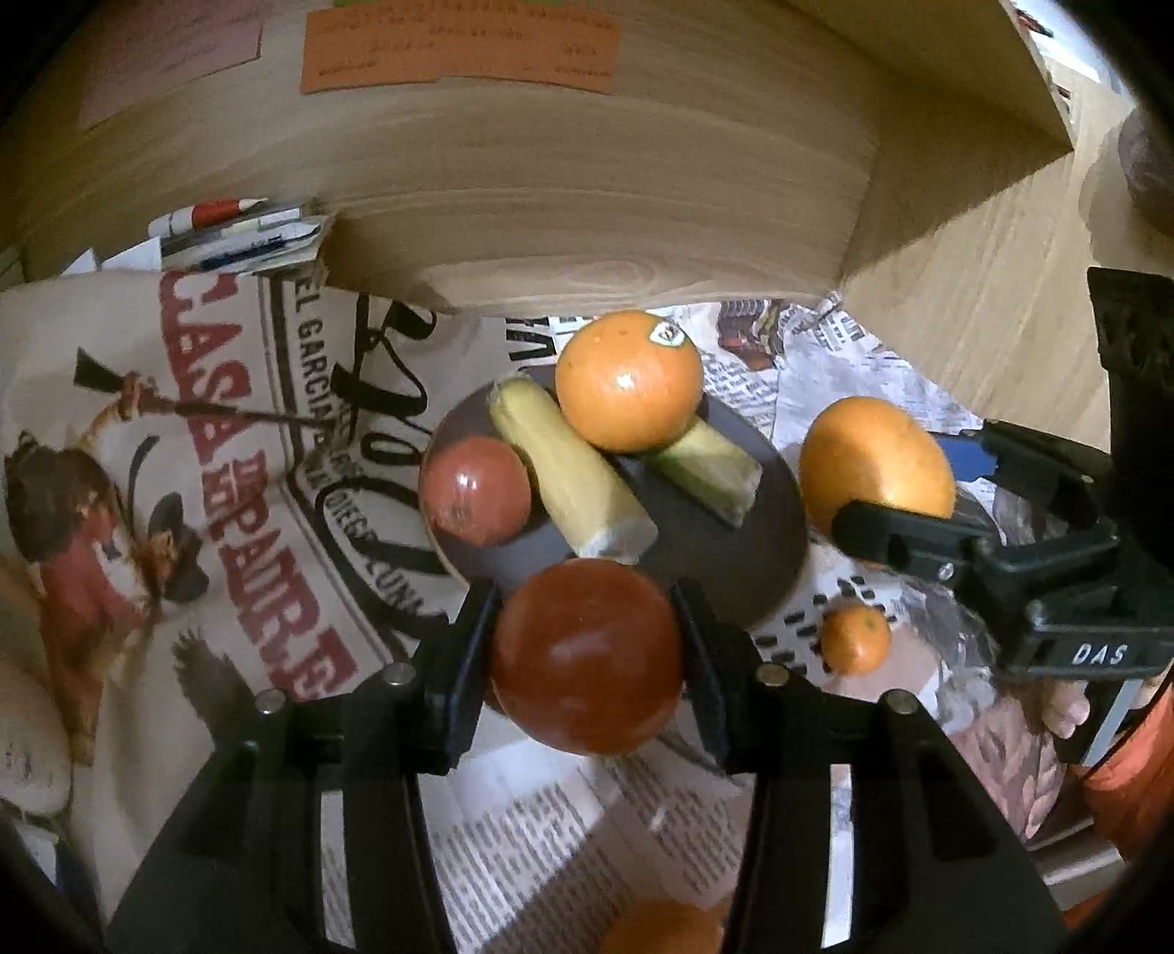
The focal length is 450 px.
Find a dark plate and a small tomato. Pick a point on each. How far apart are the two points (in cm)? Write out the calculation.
Dark plate: at (720, 557), depth ≈ 20.7 cm
Small tomato: at (475, 489), depth ≈ 17.0 cm
Offset in the image plane ≈ 11.2 cm
Depth offset = 20.7 - 17.0 = 3.7 cm
Distance = √(offset in the image plane² + depth offset²) = √(11.2² + 3.7²) = 11.8 cm
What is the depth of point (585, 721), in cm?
8.4
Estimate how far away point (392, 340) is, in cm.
22.7
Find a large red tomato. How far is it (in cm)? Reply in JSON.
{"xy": [587, 657], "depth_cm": 8.7}
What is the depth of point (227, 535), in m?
0.171
